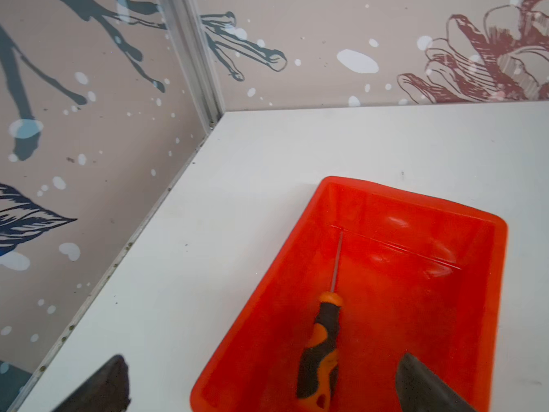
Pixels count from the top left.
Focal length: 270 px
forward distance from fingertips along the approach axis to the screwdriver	4.7 cm
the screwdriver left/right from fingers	3.7 cm right
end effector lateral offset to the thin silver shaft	7.9 cm right
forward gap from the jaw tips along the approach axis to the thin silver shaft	15.7 cm
